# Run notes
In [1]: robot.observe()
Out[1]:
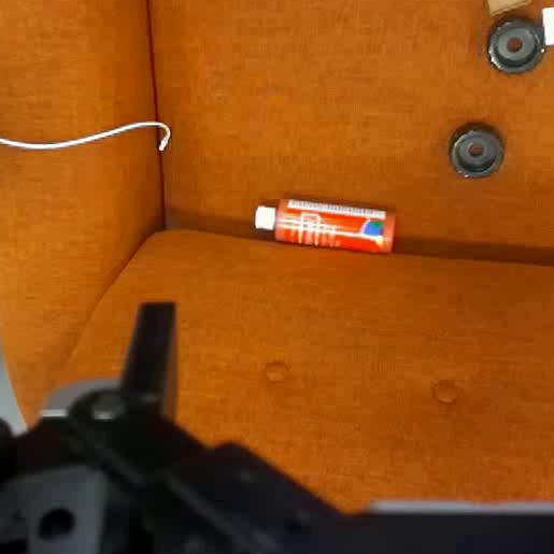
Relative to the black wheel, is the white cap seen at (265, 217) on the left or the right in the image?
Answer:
left
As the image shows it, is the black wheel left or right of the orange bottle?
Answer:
right
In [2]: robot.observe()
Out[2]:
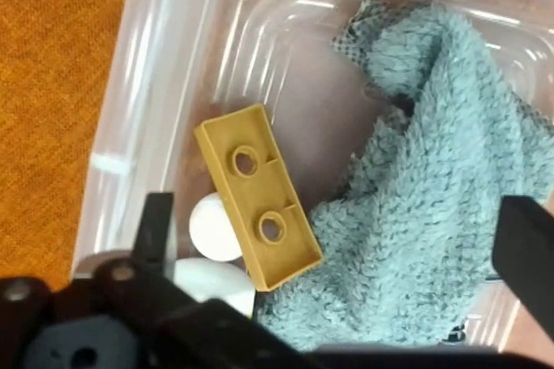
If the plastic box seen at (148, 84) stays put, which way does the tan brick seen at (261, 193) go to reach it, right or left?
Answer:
left
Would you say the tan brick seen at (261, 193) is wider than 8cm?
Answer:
no
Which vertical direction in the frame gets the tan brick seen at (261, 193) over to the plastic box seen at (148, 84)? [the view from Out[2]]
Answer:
up
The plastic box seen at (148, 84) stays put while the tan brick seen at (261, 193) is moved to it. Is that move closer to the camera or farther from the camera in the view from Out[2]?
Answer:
closer
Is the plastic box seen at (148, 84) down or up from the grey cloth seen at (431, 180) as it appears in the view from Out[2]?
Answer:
up
